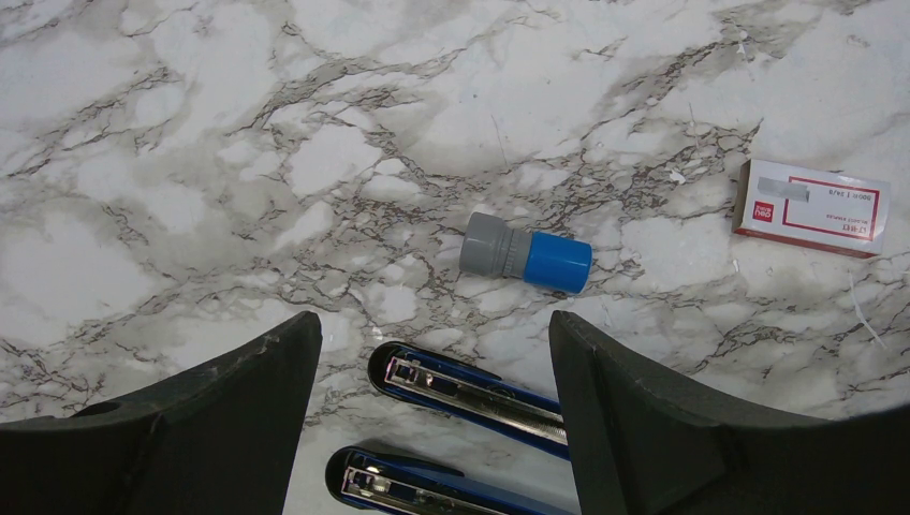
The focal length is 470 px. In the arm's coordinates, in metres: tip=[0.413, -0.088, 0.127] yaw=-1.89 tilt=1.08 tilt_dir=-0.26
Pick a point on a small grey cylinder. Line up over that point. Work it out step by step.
Small grey cylinder: at (497, 246)
Spot straight below the gripper: (465, 338)
Offset right in the picture ≈ 0.019 m
Offset up in the picture ≈ 0.044 m
Picture right, in the arm's axes = (cos(yaw), sin(yaw)) = (cos(-1.89), sin(-1.89)) = (-0.314, -0.949)
Picture up, in the arm's axes = (-sin(yaw), cos(yaw)) = (0.949, -0.314)
Move = offset right · picture right + offset up · picture up = 0.019 · (-0.314, -0.949) + 0.044 · (0.949, -0.314) = (0.036, -0.032) m
Goal = tip + move = (0.413, -0.088) + (0.036, -0.032) = (0.449, -0.120) m
Distance to move = √(0.036² + (-0.032)²) = 0.048 m
Lined up before moving (within 0.02 m)? 0.048 ≥ 0.02, so no
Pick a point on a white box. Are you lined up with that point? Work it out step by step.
White box: at (807, 208)
Spot straight below the gripper: (465, 338)
Offset right in the picture ≈ 0.179 m
Offset up in the picture ≈ 0.062 m
Picture right, in the arm's axes = (cos(yaw), sin(yaw)) = (cos(-1.89), sin(-1.89)) = (-0.314, -0.949)
Picture up, in the arm's axes = (-sin(yaw), cos(yaw)) = (0.949, -0.314)
Move = offset right · picture right + offset up · picture up = 0.179 · (-0.314, -0.949) + 0.062 · (0.949, -0.314) = (0.003, -0.189) m
Goal = tip + move = (0.413, -0.088) + (0.003, -0.189) = (0.416, -0.277) m
Distance to move = √(0.003² + (-0.189)²) = 0.189 m
Lined up (within 0.02 m)? 0.189 ≥ 0.02, so no
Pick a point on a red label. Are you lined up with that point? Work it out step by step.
Red label: at (763, 214)
Spot straight below the gripper: (465, 338)
Offset right in the picture ≈ 0.158 m
Offset up in the picture ≈ 0.061 m
Picture right, in the arm's axes = (cos(yaw), sin(yaw)) = (cos(-1.89), sin(-1.89)) = (-0.314, -0.949)
Picture up, in the arm's axes = (-sin(yaw), cos(yaw)) = (0.949, -0.314)
Move = offset right · picture right + offset up · picture up = 0.158 · (-0.314, -0.949) + 0.061 · (0.949, -0.314) = (0.008, -0.169) m
Goal = tip + move = (0.413, -0.088) + (0.008, -0.169) = (0.421, -0.257) m
Distance to move = √(0.008² + (-0.169)²) = 0.169 m
Lined up (within 0.02 m)? 0.169 ≥ 0.02, so no
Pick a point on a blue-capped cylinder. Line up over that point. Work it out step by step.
Blue-capped cylinder: at (544, 258)
Spot straight below the gripper: (465, 338)
Offset right in the picture ≈ 0.042 m
Offset up in the picture ≈ 0.037 m
Picture right, in the arm's axes = (cos(yaw), sin(yaw)) = (cos(-1.89), sin(-1.89)) = (-0.314, -0.949)
Picture up, in the arm's axes = (-sin(yaw), cos(yaw)) = (0.949, -0.314)
Move = offset right · picture right + offset up · picture up = 0.042 · (-0.314, -0.949) + 0.037 · (0.949, -0.314) = (0.022, -0.051) m
Goal = tip + move = (0.413, -0.088) + (0.022, -0.051) = (0.435, -0.139) m
Distance to move = √(0.022² + (-0.051)²) = 0.056 m
Lined up before moving (within 0.02 m)? 0.056 ≥ 0.02, so no
